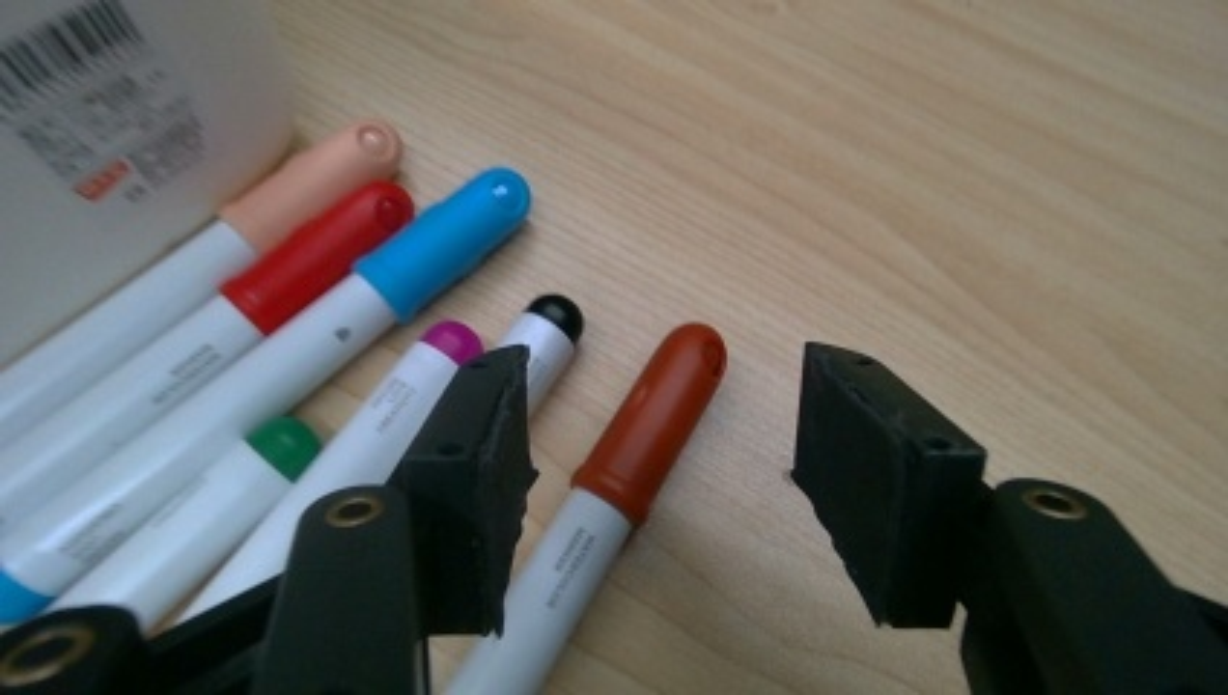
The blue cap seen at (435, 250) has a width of 0.7 in.
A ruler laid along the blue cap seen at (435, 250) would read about 1.7 in.
